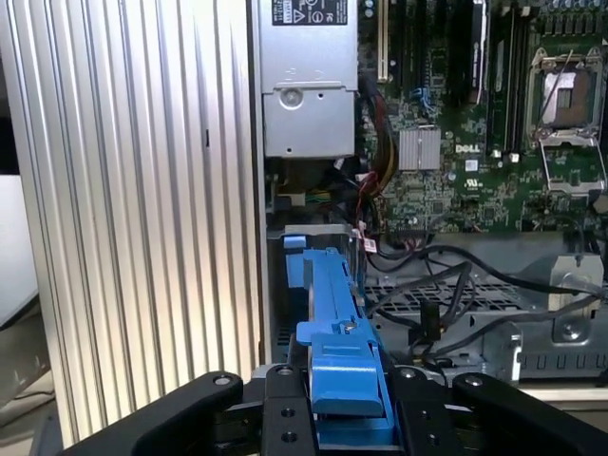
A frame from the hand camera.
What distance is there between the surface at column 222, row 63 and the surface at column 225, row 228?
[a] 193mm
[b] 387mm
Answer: [a]
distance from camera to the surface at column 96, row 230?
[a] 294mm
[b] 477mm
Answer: [b]
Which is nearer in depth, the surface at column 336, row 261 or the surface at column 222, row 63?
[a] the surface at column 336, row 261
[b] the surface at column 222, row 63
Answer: [a]
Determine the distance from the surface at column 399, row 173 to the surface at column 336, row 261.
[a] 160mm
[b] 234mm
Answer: [b]
